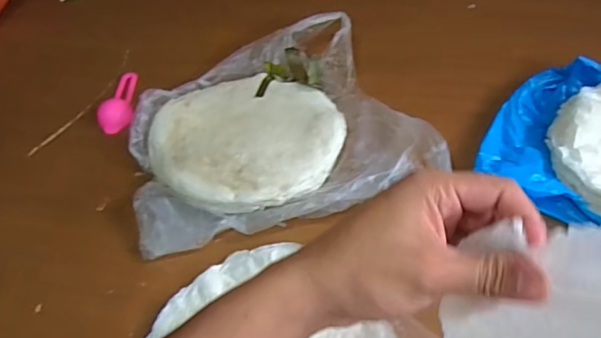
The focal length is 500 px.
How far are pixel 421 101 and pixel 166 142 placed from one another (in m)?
0.302

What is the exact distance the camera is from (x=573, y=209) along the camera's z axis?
1.555ft

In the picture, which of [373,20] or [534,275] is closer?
[534,275]

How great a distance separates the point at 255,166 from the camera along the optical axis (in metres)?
0.519

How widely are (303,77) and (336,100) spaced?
5.7cm

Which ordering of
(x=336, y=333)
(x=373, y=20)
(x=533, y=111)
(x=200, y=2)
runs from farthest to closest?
(x=200, y=2) > (x=373, y=20) > (x=533, y=111) > (x=336, y=333)

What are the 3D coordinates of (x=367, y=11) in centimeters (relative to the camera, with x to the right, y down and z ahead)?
(9.9, -23.5, 74.5)

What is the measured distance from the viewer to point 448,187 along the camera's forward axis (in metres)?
0.274

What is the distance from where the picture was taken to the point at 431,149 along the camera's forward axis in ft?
1.658

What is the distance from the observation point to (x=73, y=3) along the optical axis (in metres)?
0.838

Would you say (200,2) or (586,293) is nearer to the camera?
(586,293)

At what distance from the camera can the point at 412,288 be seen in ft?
0.827

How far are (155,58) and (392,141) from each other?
393 millimetres

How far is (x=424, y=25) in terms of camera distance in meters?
0.705

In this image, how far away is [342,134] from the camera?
1.776ft

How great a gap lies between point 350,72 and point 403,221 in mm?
370

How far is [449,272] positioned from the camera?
0.831ft

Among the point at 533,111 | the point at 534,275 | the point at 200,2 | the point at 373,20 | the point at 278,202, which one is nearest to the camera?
the point at 534,275

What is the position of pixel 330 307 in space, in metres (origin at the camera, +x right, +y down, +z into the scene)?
(0.016, 0.073, 0.263)

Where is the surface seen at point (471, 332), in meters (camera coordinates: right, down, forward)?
(0.104, 0.100, 0.304)

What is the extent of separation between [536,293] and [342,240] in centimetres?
9.8

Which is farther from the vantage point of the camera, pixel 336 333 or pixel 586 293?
pixel 336 333

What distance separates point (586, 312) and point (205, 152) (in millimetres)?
387
